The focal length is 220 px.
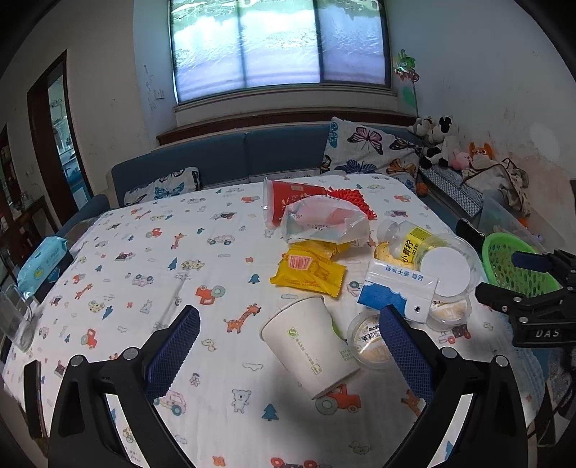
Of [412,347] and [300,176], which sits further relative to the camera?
[300,176]

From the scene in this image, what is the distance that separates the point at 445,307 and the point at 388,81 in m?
2.276

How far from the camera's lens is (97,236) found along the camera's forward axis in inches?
18.41

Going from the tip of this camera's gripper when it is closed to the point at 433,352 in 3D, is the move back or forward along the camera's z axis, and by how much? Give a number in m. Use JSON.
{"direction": "back", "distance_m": 0.065}

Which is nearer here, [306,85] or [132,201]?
[132,201]

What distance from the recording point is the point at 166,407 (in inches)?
6.53

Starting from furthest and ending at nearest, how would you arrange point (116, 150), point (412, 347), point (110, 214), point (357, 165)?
point (116, 150)
point (357, 165)
point (110, 214)
point (412, 347)

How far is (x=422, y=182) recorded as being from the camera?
1.179m

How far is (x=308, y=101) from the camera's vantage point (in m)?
1.639

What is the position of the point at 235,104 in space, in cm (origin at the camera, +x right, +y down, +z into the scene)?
(-45.9, -123.2, 163.0)

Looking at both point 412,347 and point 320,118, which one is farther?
point 320,118

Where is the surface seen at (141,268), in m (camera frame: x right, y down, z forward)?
(-0.279, 0.044, 0.357)

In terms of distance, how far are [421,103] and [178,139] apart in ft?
6.122

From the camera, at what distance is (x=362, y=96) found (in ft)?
5.243

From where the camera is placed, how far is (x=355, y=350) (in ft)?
0.653

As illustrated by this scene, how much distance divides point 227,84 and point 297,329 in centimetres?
214.5

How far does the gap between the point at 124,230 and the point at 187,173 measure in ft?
2.824

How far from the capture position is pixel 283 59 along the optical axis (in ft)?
4.791

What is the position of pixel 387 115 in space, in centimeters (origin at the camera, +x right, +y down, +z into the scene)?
(74.7, -97.5, 133.0)

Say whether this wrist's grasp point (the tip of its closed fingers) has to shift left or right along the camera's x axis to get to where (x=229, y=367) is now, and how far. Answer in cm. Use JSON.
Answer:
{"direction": "left", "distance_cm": 6.3}

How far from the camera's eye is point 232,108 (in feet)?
5.397

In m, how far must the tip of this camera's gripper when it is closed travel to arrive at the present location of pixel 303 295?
0.161

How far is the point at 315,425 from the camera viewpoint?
155 mm

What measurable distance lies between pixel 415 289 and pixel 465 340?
0.493 feet

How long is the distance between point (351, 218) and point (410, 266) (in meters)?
0.114

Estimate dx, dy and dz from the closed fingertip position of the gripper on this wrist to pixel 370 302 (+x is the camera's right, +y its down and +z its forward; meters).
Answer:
(0.069, 0.013, 0.041)

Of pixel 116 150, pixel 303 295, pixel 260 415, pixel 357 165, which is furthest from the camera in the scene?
pixel 116 150
